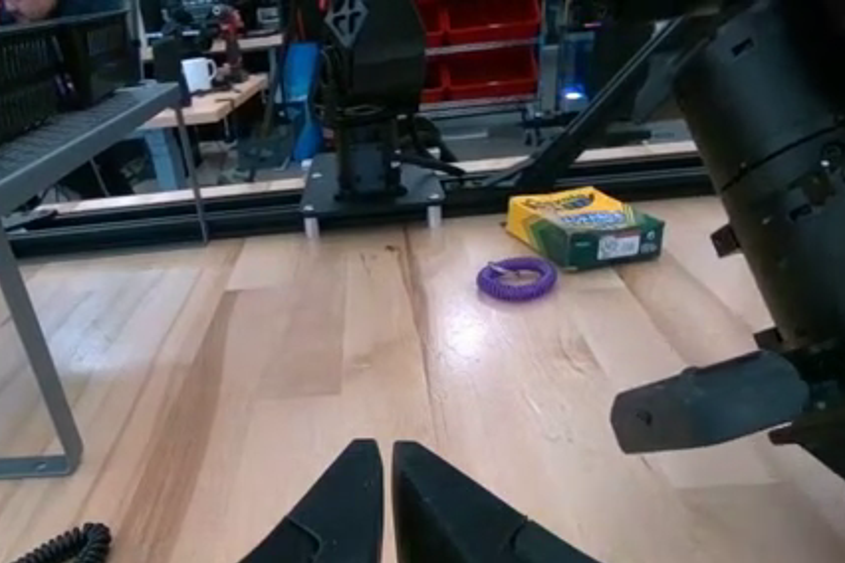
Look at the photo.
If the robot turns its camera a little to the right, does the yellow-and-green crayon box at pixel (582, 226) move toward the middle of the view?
yes
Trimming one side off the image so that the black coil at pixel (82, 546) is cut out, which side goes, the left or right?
left
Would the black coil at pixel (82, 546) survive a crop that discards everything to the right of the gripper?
yes
